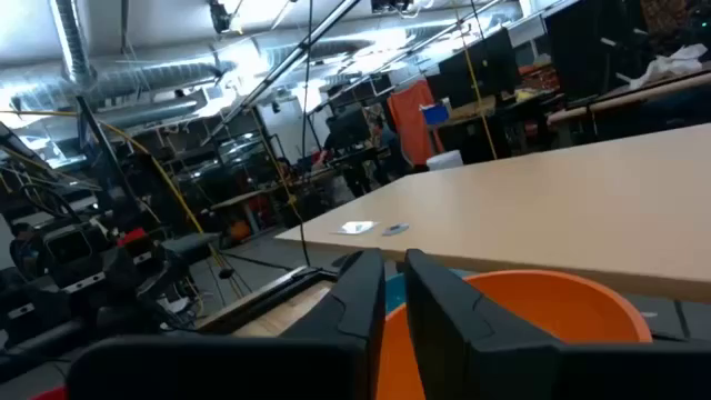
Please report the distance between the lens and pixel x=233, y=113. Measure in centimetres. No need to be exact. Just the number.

564

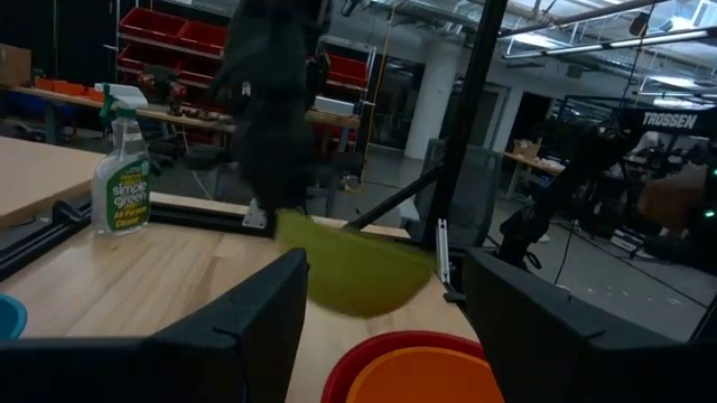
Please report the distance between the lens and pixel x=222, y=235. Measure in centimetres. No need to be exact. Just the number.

75

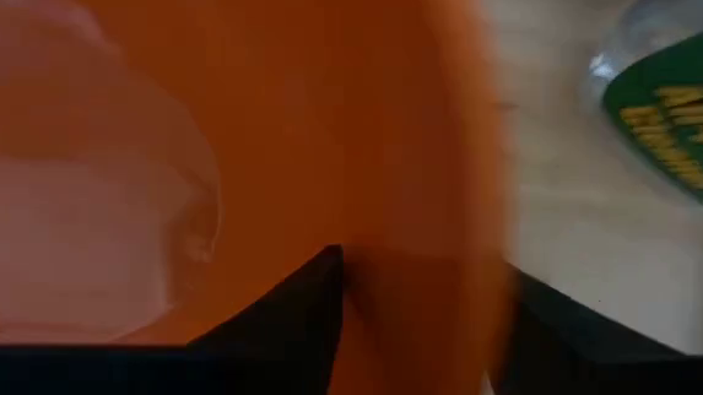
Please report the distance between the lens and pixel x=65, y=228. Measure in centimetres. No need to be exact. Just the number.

15

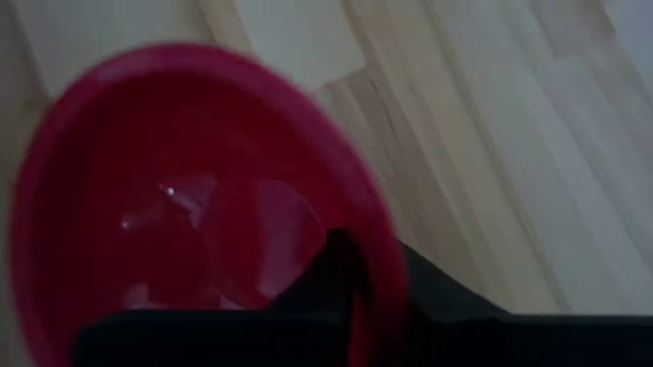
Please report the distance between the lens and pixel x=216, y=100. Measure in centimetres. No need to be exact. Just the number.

10

